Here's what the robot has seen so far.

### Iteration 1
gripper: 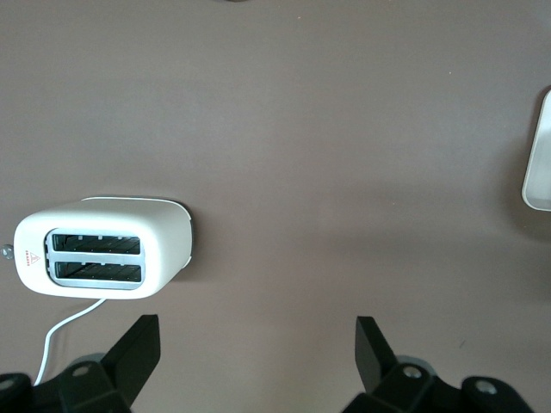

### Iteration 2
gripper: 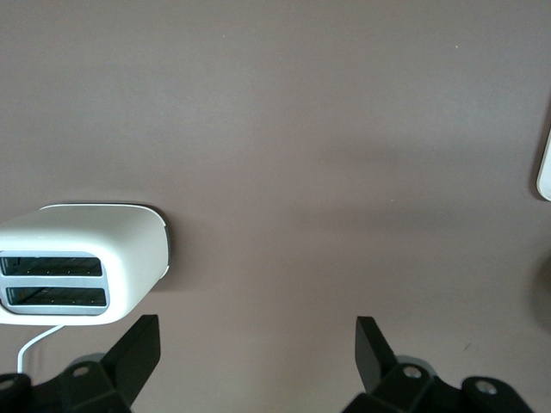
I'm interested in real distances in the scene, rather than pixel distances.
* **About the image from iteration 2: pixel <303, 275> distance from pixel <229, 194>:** 7 inches
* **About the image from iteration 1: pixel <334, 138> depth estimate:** 24 inches
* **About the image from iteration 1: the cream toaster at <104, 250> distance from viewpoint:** 20 inches
